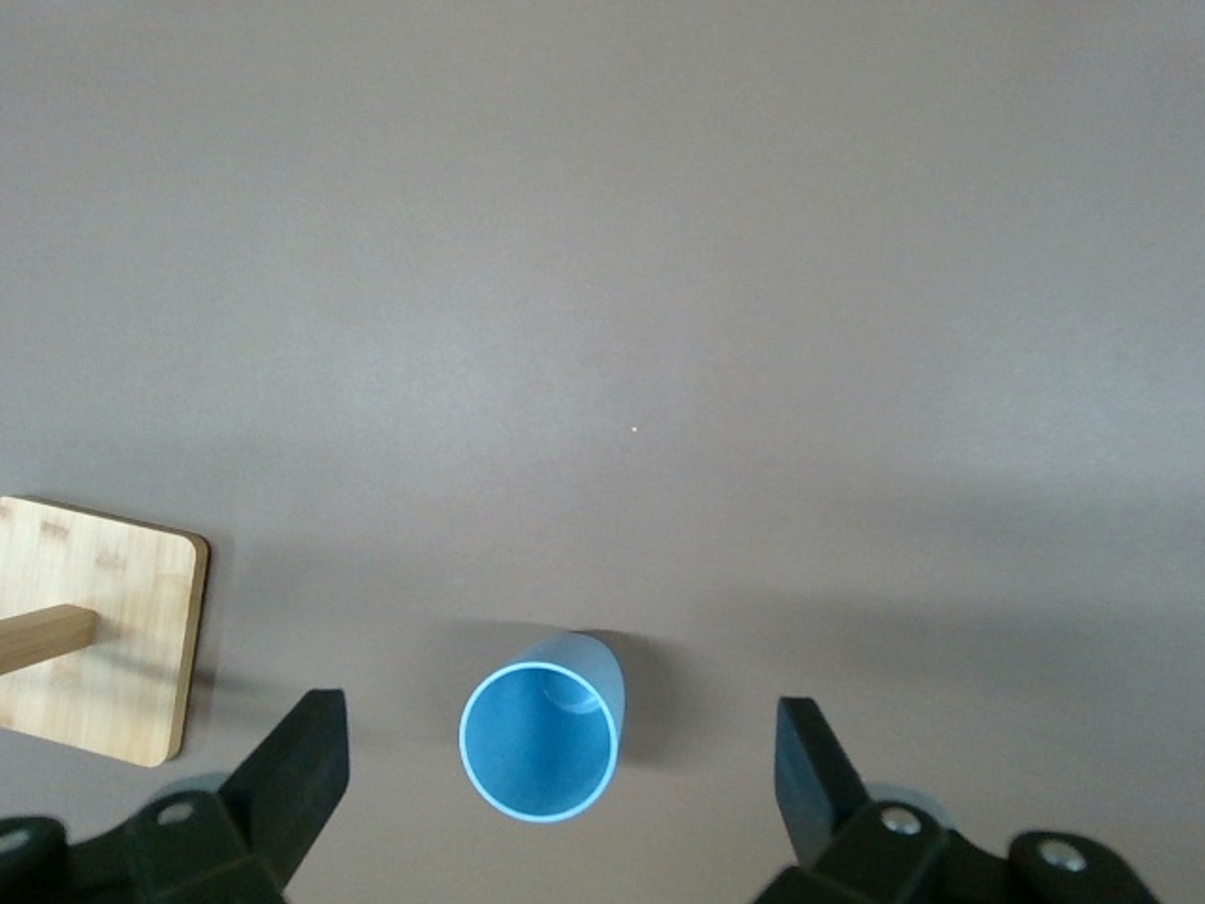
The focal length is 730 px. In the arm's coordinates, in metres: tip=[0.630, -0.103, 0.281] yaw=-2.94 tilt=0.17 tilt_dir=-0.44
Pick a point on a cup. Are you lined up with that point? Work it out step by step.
Cup: pixel (541, 724)
Going straight down, the gripper lands at: (657, 566)
Gap right in the picture ≈ -0.070 m
Gap up in the picture ≈ -0.093 m
Picture right, in the arm's axes = (cos(yaw), sin(yaw)) = (cos(-2.94), sin(-2.94)) = (-0.980, -0.200)
Picture up, in the arm's axes = (-sin(yaw), cos(yaw)) = (0.200, -0.980)
Move = gap right · picture right + gap up · picture up = -0.070 · (-0.980, -0.200) + (-0.093) · (0.200, -0.980) = (0.050, 0.105) m
New position = tip + move = (0.630, -0.103) + (0.050, 0.105) = (0.680, 0.002) m
Distance to move = √(0.050² + 0.105²) = 0.116 m
Lined up (within 0.02 m)? 0.116 ≥ 0.02, so no
